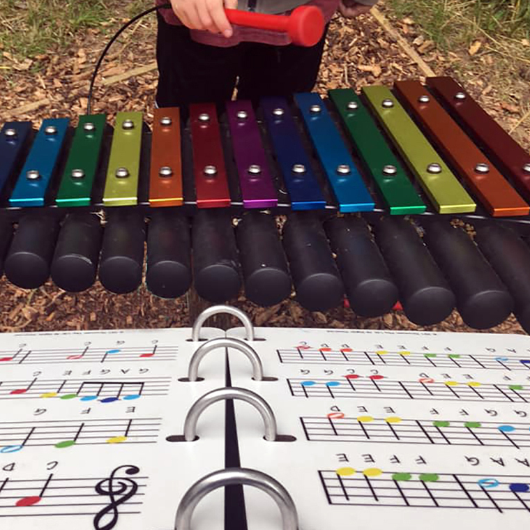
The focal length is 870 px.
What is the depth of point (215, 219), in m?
1.026
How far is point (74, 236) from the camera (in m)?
0.995
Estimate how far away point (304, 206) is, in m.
1.012
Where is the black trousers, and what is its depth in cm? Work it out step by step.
Pixel: (229, 69)
Edge pixels: (160, 67), (317, 70)
Span in pixels = sqrt((317 - 160)^2 + (70 - 67)^2) = 157 px
Physical span: about 25.0 cm
Depth = focal length * physical span / span in pixels = 870 * 25.0 / 157 = 138.5 cm
